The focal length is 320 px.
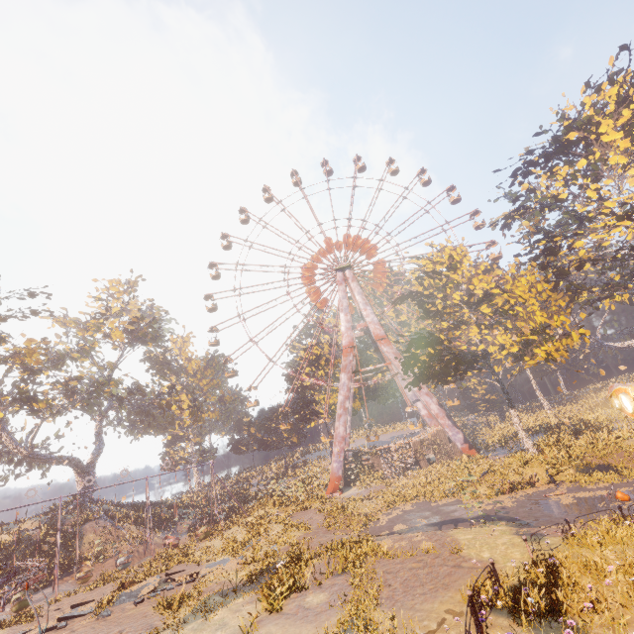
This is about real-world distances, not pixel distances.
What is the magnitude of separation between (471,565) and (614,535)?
4.77 meters

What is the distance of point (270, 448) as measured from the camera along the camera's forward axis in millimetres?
55969

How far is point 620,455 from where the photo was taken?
2084cm

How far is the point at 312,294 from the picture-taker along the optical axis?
45781 millimetres

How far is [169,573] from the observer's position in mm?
20656

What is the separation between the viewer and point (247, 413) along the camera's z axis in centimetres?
7506

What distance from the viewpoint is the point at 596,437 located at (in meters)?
23.0

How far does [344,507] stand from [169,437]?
50595 mm

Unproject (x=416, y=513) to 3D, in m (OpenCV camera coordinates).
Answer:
(6.82, 13.47, 21.72)

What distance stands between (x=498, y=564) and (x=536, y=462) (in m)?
14.7

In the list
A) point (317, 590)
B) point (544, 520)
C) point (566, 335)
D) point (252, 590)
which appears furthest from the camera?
point (566, 335)

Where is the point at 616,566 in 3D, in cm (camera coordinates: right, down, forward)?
(860, 715, 910)

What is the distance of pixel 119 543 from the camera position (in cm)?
2936

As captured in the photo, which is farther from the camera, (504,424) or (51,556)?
(504,424)

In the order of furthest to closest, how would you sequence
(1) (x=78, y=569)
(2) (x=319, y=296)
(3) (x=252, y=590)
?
1. (2) (x=319, y=296)
2. (1) (x=78, y=569)
3. (3) (x=252, y=590)

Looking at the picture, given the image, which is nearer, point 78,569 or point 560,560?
point 560,560

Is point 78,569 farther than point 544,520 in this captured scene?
Yes

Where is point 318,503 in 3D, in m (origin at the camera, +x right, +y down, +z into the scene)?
(0.13, 16.70, 28.34)

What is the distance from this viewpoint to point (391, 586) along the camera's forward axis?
1169cm

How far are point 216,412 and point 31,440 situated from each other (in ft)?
111

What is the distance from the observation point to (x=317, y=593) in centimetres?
1248

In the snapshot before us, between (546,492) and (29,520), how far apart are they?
44.0m

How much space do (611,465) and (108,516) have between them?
4383cm
